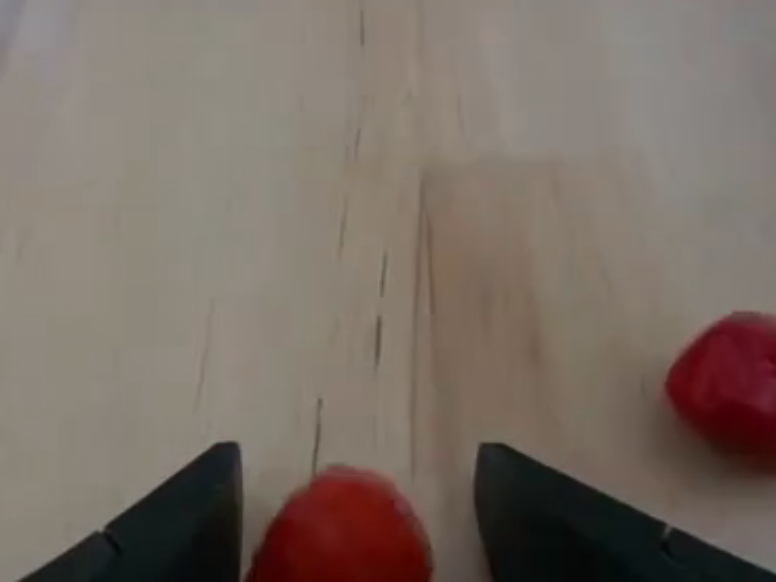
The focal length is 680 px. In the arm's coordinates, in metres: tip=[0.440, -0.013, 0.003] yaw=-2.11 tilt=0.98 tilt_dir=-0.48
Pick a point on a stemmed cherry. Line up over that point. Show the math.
Stemmed cherry: at (768, 389)
Where the gripper would land: (360, 482)
Offset right in the picture ≈ 0.060 m
Offset up in the picture ≈ 0.005 m
Picture right, in the arm's axes = (cos(yaw), sin(yaw)) = (cos(-2.11), sin(-2.11)) = (-0.513, -0.858)
Picture up, in the arm's axes = (-sin(yaw), cos(yaw)) = (0.858, -0.513)
Move = offset right × picture right + offset up × picture up = 0.060 × (-0.513, -0.858) + 0.005 × (0.858, -0.513) = (-0.026, -0.054) m
Target = tip + move = (0.440, -0.013) + (-0.026, -0.054) = (0.414, -0.067) m
Distance to move = √((-0.026)² + (-0.054)²) = 0.060 m
Lined up already (within 0.02 m)? 0.060 ≥ 0.02, so no
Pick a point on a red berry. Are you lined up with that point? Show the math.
Red berry: at (340, 564)
Where the gripper would land: (360, 482)
Offset right in the picture ≈ -0.003 m
Offset up in the picture ≈ -0.016 m
Picture right, in the arm's axes = (cos(yaw), sin(yaw)) = (cos(-2.11), sin(-2.11)) = (-0.513, -0.858)
Picture up, in the arm's axes = (-sin(yaw), cos(yaw)) = (0.858, -0.513)
Move = offset right × picture right + offset up × picture up = -0.003 × (-0.513, -0.858) + (-0.016) × (0.858, -0.513) = (-0.012, 0.011) m
Target = tip + move = (0.440, -0.013) + (-0.012, 0.011) = (0.428, -0.002) m
Distance to move = √((-0.012)² + 0.011²) = 0.016 m
Lined up (within 0.02 m)? 0.016 < 0.02, so yes
